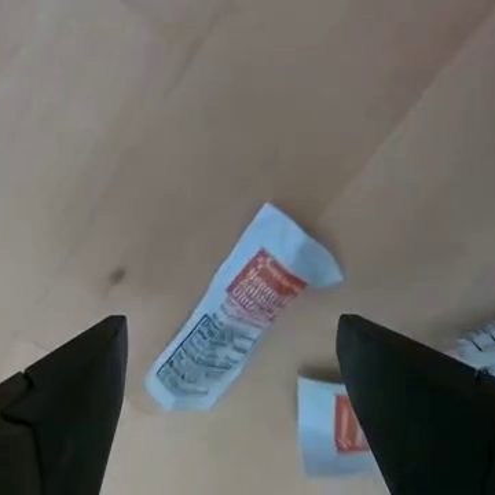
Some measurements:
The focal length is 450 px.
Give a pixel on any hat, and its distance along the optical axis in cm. No hat visible
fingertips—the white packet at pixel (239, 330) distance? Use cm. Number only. 1.9
